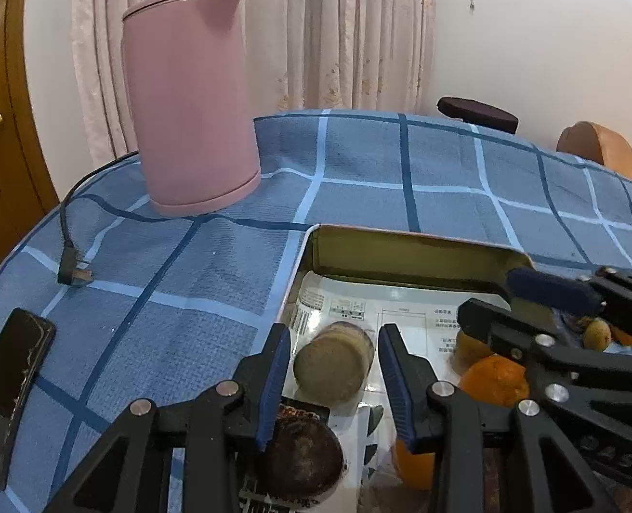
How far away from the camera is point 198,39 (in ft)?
0.614

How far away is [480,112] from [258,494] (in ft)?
7.071

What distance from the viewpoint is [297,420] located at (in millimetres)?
110

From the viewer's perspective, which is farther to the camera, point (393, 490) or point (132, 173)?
point (132, 173)

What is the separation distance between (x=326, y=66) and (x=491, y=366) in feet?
4.518

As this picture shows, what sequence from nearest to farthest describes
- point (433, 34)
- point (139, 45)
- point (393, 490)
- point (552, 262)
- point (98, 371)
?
point (393, 490), point (98, 371), point (139, 45), point (552, 262), point (433, 34)

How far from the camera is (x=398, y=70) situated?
171.5 cm

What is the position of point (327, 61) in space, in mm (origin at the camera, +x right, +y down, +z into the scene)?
(42, -879, 1129)

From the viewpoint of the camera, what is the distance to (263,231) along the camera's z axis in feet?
0.836

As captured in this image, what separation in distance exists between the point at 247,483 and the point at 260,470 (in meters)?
0.021

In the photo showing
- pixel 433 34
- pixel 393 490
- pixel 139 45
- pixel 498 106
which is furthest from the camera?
pixel 498 106

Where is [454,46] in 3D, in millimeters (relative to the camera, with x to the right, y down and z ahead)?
(1113, -1743, 1795)

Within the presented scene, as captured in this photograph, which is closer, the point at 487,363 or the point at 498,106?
the point at 487,363

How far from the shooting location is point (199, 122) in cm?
23.6

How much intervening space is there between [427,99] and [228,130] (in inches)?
96.81

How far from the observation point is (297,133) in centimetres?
35.7

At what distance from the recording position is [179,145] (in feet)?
0.794

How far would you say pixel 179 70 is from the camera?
0.198 metres

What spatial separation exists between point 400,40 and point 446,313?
2.115 metres

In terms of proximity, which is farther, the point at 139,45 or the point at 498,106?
the point at 498,106

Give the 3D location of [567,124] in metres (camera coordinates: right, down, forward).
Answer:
(2.039, -1.091, 1.582)

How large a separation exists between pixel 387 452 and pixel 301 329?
0.087 meters

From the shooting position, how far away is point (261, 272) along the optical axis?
0.213 metres
